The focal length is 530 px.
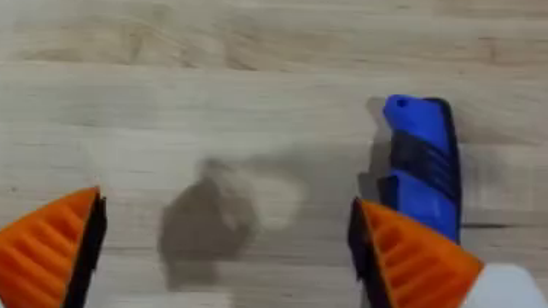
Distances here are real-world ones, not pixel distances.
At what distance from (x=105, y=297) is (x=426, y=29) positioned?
0.993ft

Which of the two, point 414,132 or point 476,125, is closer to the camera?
point 414,132

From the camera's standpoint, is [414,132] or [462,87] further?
[462,87]

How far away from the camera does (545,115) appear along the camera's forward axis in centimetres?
40.4

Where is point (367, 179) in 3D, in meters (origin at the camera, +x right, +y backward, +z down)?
(0.066, -0.390, 0.019)

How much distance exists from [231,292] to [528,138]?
0.791 feet

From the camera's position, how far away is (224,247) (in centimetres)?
37.8

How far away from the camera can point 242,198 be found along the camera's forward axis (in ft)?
1.25

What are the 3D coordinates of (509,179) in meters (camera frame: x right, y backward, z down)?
(0.168, -0.398, 0.019)

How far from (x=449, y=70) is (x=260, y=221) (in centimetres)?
17.6

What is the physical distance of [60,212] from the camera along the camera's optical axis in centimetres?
18.6

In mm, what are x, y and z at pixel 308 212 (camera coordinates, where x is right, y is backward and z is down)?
(24, -385, 42)

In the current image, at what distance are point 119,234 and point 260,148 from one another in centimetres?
11.9

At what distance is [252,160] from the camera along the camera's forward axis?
384 mm

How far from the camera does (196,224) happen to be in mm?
378

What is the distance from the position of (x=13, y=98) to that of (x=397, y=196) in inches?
11.00

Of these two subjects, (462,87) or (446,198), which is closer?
(446,198)

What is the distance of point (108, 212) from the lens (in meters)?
0.38

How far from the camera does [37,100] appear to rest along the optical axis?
37.5cm

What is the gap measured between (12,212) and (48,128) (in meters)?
0.07

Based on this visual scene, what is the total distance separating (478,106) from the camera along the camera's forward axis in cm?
40.0
